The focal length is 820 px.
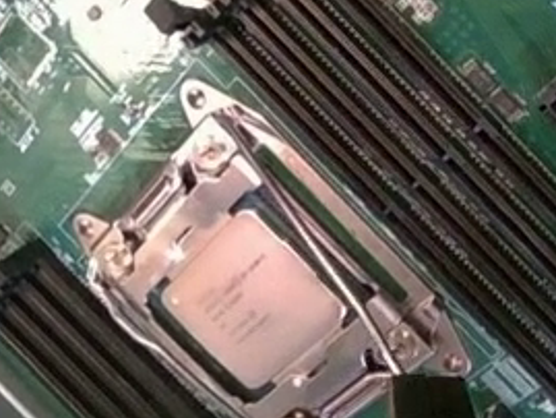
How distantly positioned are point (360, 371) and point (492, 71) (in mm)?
87

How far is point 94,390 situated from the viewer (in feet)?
0.854

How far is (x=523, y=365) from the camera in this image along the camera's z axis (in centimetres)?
19.8

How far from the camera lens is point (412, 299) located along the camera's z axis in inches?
8.21

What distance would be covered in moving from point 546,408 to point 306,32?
0.114 m

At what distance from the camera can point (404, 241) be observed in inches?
7.90

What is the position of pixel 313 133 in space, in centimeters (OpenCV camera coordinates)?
(0.9, -1.9, 19.9)

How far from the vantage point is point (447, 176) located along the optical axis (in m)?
0.190

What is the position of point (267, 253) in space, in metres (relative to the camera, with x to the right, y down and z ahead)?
(-0.002, 0.011, 0.213)

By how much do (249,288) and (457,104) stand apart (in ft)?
0.246

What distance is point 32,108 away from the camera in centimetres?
23.7

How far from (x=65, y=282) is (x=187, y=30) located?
0.096 metres

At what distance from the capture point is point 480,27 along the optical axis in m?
0.179

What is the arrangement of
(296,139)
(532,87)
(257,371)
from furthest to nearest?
(257,371) > (296,139) > (532,87)

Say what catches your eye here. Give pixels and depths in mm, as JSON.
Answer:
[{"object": "silver-grey square cpu", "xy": [246, 294], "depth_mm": 220}]

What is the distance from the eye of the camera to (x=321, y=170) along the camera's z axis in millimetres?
206

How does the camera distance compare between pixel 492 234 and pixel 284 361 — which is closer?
pixel 492 234
